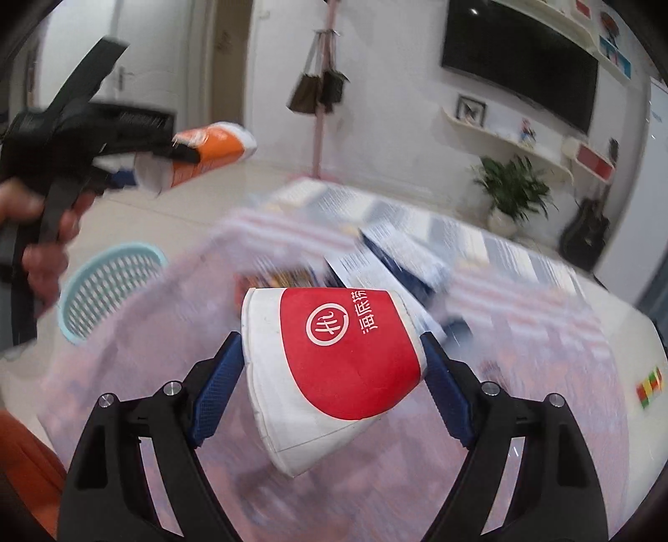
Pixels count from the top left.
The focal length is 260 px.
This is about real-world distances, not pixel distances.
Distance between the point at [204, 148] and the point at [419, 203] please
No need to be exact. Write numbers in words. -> one hundred fifty-seven centimetres
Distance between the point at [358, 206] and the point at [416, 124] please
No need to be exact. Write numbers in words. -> one hundred twenty-five centimetres
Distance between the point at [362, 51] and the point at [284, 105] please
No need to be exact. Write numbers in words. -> sixty-seven centimetres
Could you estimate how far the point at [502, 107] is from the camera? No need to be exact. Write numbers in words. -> one hundred eight centimetres
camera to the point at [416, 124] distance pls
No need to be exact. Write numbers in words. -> one hundred thirty-six centimetres
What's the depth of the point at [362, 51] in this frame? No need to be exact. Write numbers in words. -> one hundred sixteen centimetres
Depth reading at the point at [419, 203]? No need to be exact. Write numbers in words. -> one hundred fifty-seven centimetres
